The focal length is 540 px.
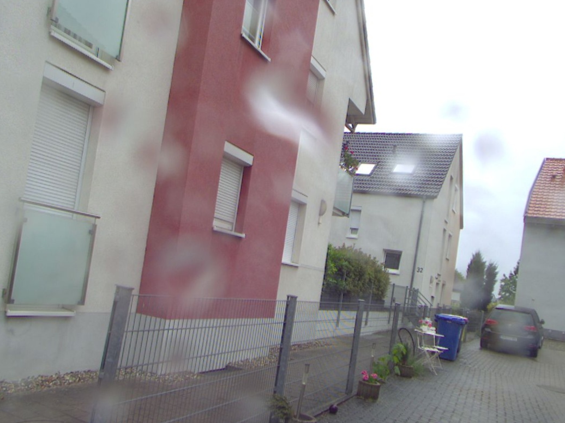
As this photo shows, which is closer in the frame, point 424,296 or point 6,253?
point 6,253

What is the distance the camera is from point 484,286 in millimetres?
35243

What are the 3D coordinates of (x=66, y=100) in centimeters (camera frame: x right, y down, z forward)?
(-245, -121, 615)

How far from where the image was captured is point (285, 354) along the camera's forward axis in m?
10.6

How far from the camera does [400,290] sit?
25.2 meters

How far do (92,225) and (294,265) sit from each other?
595 centimetres

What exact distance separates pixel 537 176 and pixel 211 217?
2780 centimetres

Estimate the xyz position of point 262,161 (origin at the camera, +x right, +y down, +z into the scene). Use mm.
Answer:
(-345, -783, 8954)

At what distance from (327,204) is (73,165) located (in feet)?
25.4

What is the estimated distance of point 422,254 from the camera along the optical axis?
25.1 metres

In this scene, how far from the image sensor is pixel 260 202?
9038 mm

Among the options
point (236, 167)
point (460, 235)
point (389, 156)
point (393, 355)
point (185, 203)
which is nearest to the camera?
point (185, 203)

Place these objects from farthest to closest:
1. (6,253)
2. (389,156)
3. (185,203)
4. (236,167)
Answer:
(389,156)
(236,167)
(185,203)
(6,253)

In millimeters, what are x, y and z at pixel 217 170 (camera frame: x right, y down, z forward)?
(-944, -567, 7818)

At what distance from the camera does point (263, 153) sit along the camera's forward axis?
9.02 m

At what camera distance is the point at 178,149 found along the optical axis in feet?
24.0

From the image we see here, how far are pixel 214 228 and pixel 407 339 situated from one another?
14.9 ft

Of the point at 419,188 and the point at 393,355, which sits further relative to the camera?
the point at 419,188

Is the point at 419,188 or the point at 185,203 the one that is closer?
the point at 185,203

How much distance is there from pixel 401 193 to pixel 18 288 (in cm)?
2197

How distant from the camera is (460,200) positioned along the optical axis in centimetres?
3263

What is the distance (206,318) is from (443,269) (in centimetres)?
2404

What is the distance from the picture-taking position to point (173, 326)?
708 cm
